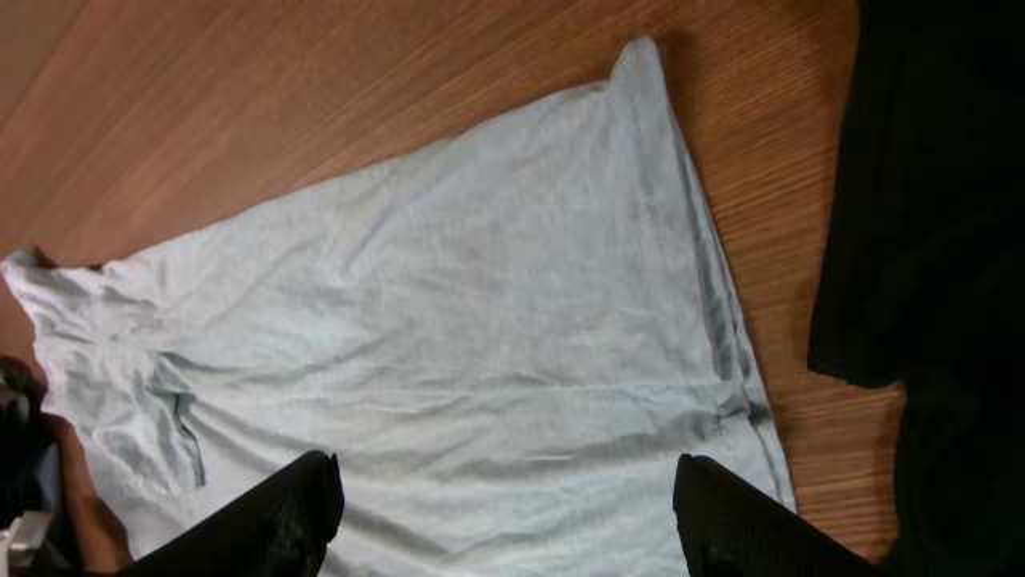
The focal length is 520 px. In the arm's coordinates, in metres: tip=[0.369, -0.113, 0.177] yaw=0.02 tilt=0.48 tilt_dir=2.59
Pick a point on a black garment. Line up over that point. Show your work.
Black garment: at (920, 305)
Where the gripper would land: (658, 299)
Offset right in the picture ≈ 0.104 m
Offset up in the picture ≈ 0.009 m
Picture right, in the arm's axes = (cos(yaw), sin(yaw)) = (cos(0.02), sin(0.02)) = (1.000, 0.020)
Picture up, in the arm's axes = (-sin(yaw), cos(yaw)) = (-0.020, 1.000)
Move = offset right · picture right + offset up · picture up = 0.104 · (1.000, 0.020) + 0.009 · (-0.020, 1.000) = (0.104, 0.011) m
Target = tip + move = (0.369, -0.113) + (0.104, 0.011) = (0.473, -0.102) m
Distance to move = √(0.104² + 0.011²) = 0.105 m
Lined up already (within 0.02 m)? 0.105 ≥ 0.02, so no
